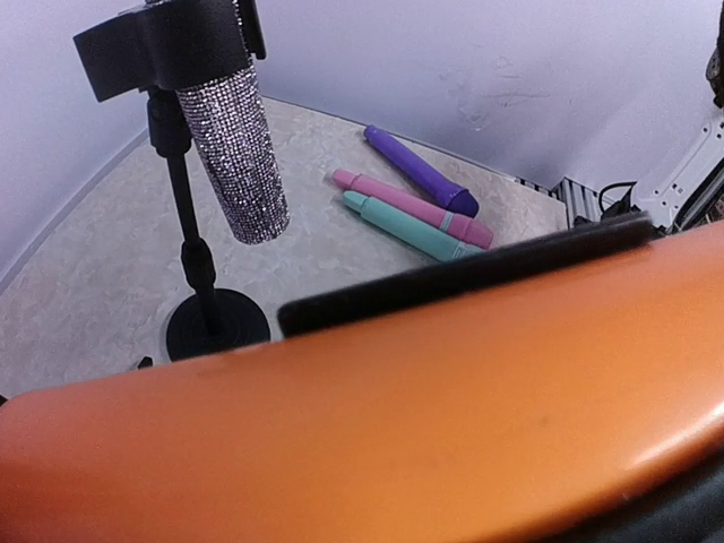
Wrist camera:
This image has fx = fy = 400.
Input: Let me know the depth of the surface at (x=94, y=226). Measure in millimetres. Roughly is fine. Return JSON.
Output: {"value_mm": 444}
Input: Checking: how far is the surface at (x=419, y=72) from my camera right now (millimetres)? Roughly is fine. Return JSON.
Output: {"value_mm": 645}
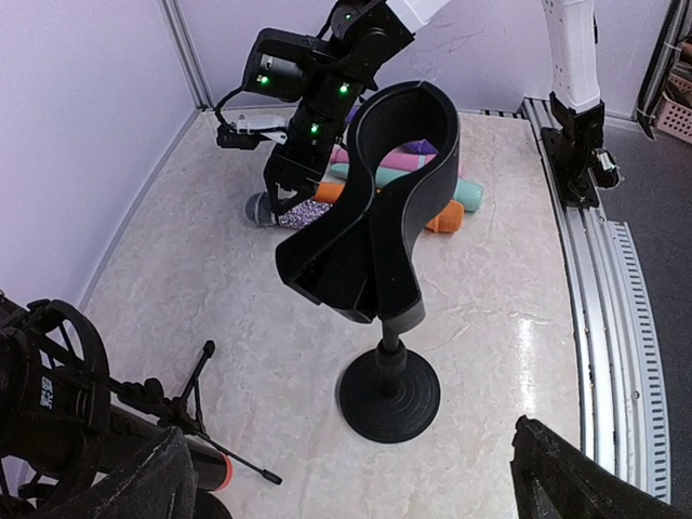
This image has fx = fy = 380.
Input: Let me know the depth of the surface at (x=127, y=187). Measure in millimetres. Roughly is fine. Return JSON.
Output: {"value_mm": 625}
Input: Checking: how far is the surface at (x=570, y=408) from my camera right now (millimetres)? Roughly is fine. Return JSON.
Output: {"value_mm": 364}
